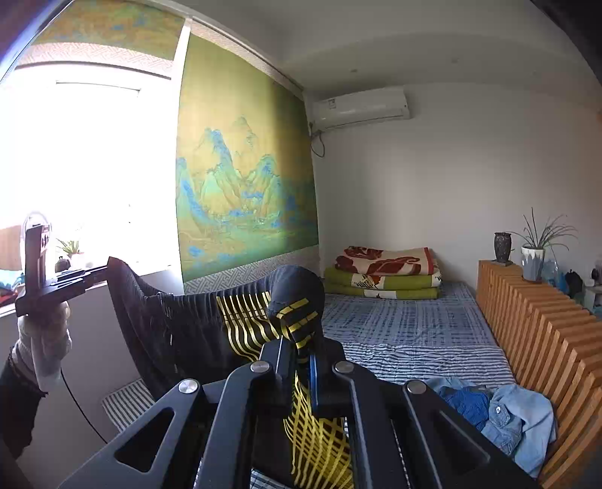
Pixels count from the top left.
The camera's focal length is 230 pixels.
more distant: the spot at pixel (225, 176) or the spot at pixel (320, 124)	spot at pixel (320, 124)
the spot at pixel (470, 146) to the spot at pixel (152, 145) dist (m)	2.29
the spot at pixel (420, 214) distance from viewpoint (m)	1.78
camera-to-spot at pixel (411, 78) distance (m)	1.44
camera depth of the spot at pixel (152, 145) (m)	0.83
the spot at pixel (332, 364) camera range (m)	0.08
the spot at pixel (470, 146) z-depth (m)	1.43
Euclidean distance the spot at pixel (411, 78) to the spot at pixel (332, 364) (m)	2.39
